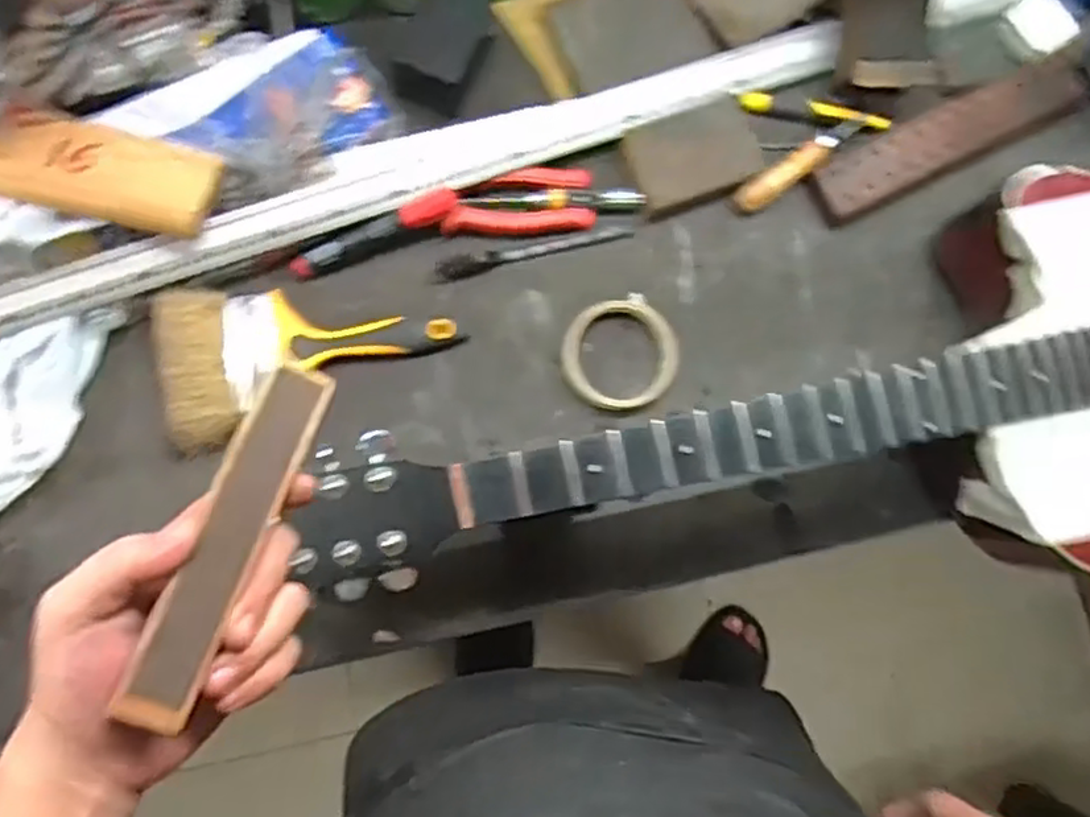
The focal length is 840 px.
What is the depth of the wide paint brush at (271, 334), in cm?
64.6
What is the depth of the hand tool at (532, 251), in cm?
67.9
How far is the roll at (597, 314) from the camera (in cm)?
67.7
